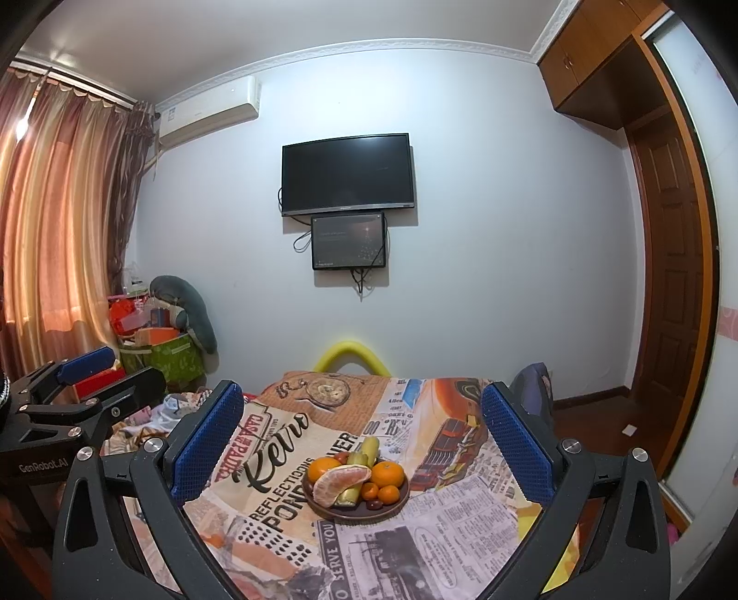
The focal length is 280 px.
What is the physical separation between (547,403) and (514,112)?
1.758m

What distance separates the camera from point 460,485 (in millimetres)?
429

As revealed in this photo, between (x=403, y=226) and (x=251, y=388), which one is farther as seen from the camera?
(x=251, y=388)

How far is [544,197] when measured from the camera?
136.1 centimetres

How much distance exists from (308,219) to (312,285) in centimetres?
37.3

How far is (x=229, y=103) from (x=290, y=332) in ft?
5.064

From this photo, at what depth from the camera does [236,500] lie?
391mm

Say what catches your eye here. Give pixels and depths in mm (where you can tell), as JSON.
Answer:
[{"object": "dark round plate", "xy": [397, 507], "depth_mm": 381}, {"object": "banana", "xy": [369, 450]}, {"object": "peeled pomelo wedge", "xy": [340, 483], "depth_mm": 400}]

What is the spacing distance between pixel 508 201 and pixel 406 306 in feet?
2.820

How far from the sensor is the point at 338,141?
1397 millimetres

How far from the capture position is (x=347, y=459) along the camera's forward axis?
1.608ft

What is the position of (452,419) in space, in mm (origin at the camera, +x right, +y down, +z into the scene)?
(226, 280, 642)

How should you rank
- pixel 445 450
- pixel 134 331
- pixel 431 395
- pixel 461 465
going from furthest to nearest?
pixel 134 331
pixel 431 395
pixel 445 450
pixel 461 465

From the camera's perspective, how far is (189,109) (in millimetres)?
1374

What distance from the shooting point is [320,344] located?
5.348 ft

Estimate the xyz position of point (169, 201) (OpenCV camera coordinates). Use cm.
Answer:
(-139.5, -75.7, 163.6)

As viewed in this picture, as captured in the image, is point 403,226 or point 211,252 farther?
point 211,252

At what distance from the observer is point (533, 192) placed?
1366 millimetres
